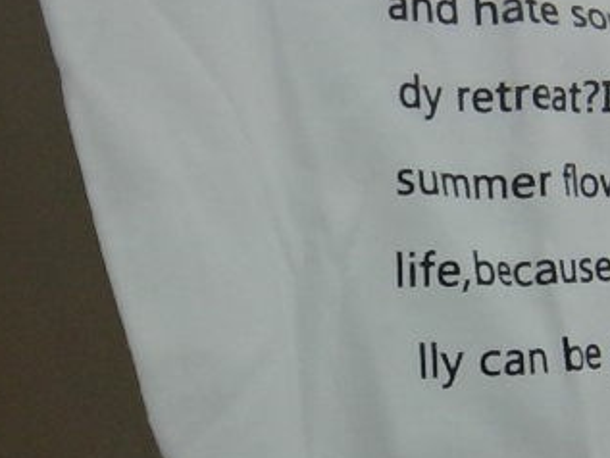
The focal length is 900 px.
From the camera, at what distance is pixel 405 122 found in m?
0.23

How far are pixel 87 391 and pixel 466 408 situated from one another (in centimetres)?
9.3

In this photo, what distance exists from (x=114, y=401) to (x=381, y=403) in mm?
64

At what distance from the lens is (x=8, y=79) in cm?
19.4

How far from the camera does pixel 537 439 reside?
22.7 centimetres

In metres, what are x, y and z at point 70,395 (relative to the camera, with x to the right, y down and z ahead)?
(-0.051, 0.036, 0.190)

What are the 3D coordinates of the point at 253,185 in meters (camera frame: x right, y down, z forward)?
(-0.011, -0.009, 0.194)

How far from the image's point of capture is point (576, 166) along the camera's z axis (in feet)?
0.80

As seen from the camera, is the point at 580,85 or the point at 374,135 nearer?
the point at 374,135

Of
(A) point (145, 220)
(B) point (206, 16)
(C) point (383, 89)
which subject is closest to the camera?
(A) point (145, 220)

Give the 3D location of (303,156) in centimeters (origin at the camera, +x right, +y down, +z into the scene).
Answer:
(-0.1, -1.7, 21.5)

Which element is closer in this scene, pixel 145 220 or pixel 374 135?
pixel 145 220

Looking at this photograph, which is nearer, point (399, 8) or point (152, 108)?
point (152, 108)

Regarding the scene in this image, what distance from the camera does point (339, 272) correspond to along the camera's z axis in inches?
8.48

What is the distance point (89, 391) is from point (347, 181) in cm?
7.9

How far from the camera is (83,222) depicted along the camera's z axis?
0.20m

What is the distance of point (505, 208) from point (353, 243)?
0.04 metres

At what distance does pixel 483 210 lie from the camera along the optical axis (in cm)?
23.2

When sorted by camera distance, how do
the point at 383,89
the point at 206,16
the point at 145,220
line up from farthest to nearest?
the point at 383,89, the point at 206,16, the point at 145,220

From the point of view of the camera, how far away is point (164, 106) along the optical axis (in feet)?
0.62

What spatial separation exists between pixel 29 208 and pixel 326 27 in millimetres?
84

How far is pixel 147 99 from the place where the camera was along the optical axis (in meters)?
0.19

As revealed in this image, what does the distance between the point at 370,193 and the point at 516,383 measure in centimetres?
6.1
